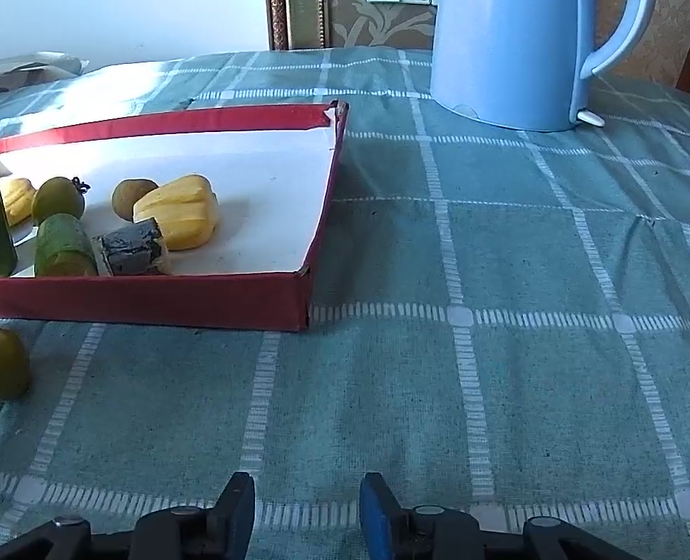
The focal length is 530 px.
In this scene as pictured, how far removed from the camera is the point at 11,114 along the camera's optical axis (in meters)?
0.53

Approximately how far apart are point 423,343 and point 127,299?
13.8 centimetres

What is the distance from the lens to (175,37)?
0.70 meters

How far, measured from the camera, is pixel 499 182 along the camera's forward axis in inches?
14.15

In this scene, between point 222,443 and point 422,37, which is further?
point 422,37

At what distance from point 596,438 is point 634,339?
72 mm

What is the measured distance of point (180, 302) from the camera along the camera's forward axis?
232 mm

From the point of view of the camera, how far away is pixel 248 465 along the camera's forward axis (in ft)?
0.62

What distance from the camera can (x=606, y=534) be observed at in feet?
0.54

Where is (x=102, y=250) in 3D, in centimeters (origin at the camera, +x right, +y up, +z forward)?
(-11.8, 1.7, 24.3)

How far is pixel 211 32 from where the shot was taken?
69.9 centimetres

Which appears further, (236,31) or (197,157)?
(236,31)

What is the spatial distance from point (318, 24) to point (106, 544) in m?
0.72

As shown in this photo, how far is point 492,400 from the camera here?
213 millimetres

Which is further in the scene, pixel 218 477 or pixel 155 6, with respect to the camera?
pixel 155 6

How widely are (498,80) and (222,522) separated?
0.43 metres

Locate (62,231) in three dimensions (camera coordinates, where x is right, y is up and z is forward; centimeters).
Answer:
(-15.1, 3.1, 25.8)
